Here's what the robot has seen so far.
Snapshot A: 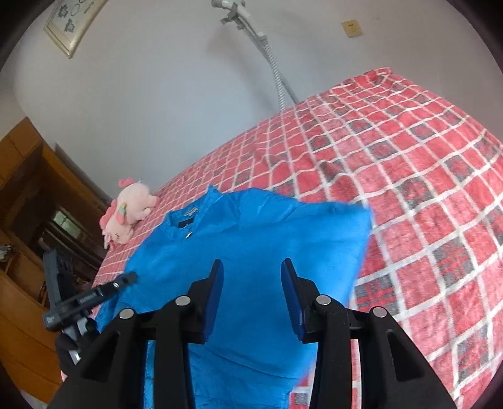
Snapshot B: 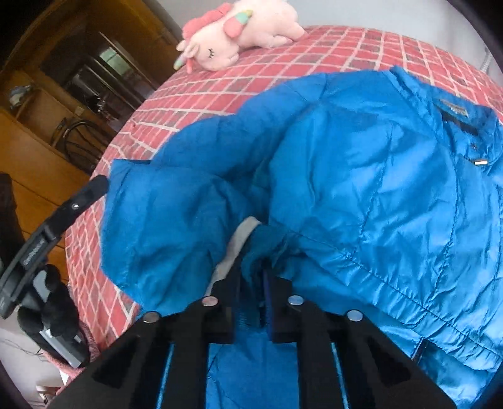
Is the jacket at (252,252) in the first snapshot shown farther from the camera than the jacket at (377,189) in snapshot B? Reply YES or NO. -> YES
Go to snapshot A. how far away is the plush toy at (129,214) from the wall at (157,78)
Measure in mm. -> Approximately 830 millimeters
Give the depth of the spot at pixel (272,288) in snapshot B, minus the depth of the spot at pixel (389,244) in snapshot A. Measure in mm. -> -80 millimeters
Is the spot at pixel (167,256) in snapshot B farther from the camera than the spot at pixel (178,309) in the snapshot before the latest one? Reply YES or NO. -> YES
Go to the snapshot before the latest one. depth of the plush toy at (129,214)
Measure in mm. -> Approximately 679 millimeters
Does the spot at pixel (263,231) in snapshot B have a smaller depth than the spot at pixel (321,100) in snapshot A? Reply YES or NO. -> YES
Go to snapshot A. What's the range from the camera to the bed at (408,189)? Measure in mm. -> Approximately 185 millimeters
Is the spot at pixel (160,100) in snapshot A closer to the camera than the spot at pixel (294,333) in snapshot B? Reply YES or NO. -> NO
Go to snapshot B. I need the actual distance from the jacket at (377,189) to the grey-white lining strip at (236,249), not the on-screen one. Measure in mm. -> Approximately 100 millimeters
